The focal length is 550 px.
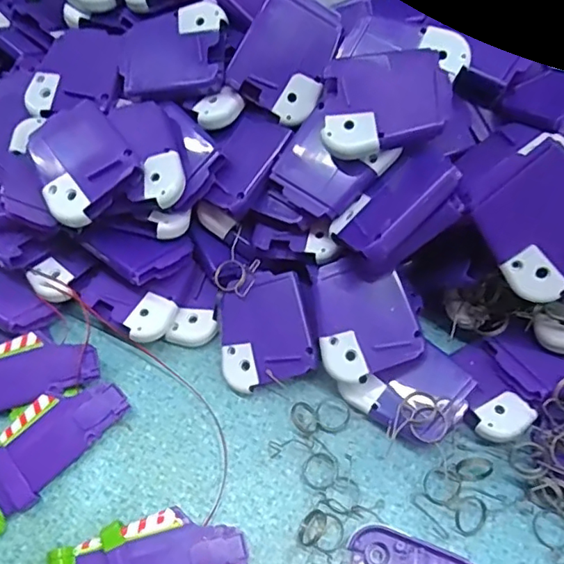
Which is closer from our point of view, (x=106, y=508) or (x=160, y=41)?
(x=106, y=508)

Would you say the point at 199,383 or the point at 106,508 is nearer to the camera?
the point at 106,508

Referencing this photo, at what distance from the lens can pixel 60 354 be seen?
0.299m

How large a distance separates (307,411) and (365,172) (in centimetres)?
13.0

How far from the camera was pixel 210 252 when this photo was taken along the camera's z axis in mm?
328

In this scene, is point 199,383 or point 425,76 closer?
point 425,76

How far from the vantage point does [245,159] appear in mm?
307

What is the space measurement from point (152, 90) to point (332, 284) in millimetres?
147

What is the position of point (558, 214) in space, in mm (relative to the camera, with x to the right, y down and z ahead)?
(121, -29, 247)

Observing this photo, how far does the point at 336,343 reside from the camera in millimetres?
285

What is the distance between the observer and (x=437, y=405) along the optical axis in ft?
0.912

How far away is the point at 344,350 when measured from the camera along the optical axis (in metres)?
0.285

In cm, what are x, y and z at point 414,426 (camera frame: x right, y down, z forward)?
(6.6, 7.3, 27.5)

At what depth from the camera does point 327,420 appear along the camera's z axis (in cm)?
29.6

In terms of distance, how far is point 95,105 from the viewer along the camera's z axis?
1.010 ft

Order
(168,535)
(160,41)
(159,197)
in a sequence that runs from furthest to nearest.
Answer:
1. (160,41)
2. (159,197)
3. (168,535)

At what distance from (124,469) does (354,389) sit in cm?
12.9

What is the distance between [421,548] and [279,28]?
273 mm

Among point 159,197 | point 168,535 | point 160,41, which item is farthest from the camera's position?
point 160,41

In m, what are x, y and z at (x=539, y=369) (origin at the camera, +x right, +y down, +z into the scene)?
(0.130, 0.044, 0.279)

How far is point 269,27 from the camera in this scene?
300 mm

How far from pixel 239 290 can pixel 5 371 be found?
0.136 m

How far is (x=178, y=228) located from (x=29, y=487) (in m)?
0.156
